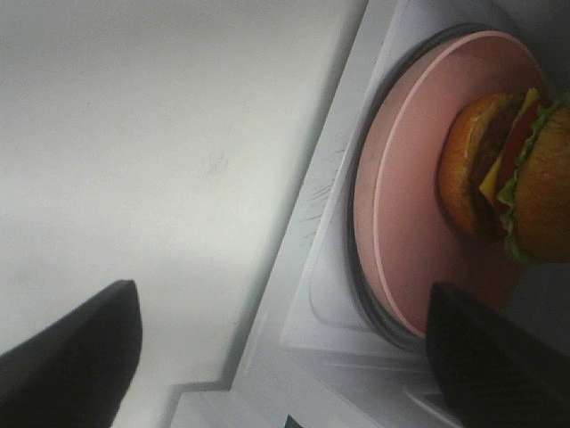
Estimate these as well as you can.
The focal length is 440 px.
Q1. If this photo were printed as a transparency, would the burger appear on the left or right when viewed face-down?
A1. left

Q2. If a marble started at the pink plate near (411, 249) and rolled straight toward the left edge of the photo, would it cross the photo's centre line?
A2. yes

